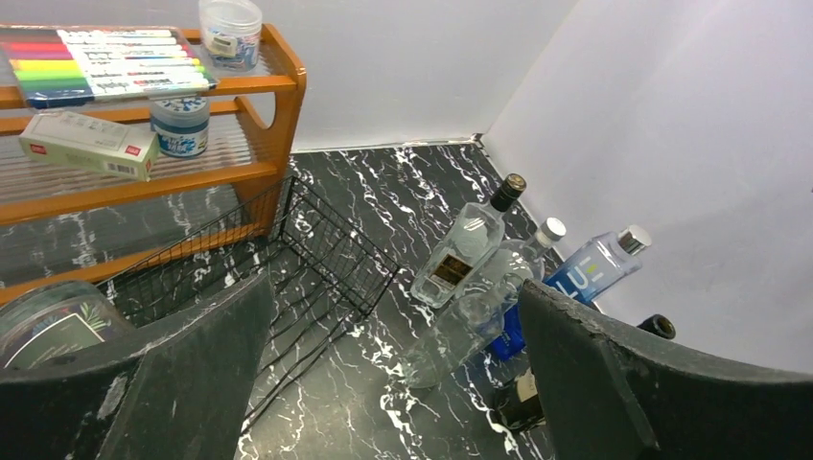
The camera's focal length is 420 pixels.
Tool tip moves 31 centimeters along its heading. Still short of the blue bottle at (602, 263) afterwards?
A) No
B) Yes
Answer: A)
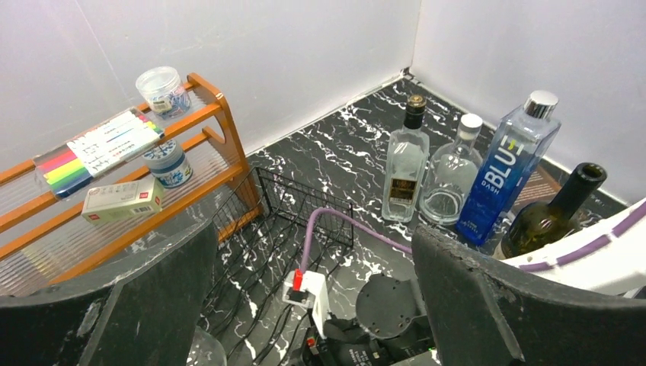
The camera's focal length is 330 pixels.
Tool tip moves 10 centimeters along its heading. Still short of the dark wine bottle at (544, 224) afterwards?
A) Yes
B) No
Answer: A)
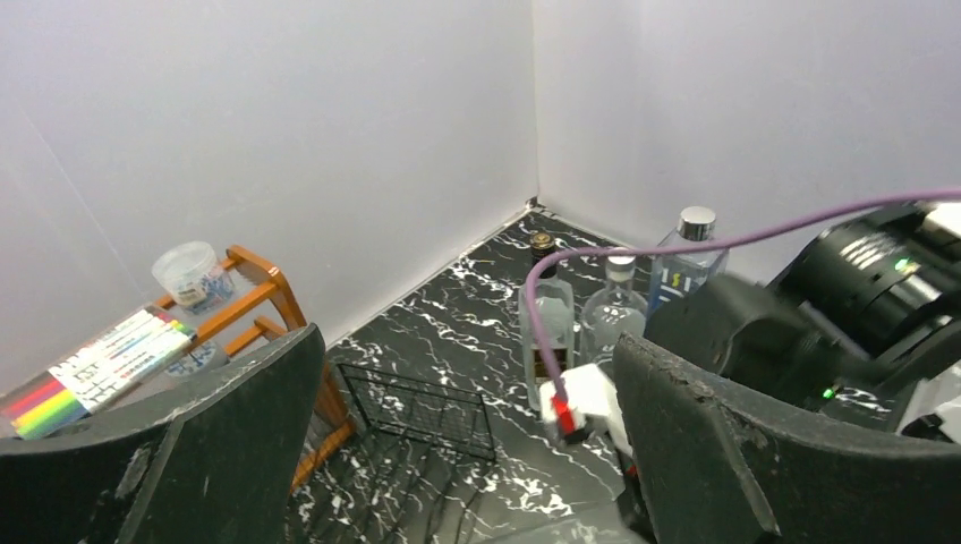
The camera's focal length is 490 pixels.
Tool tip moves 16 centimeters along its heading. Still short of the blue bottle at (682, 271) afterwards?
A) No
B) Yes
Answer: B)
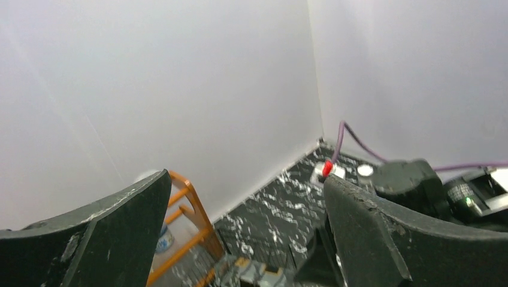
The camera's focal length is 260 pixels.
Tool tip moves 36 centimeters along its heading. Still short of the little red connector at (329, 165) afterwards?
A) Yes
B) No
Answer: B)
